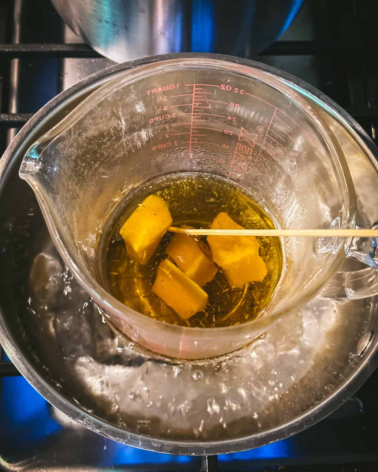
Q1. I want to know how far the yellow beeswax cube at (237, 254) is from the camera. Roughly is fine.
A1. ~34 centimeters.

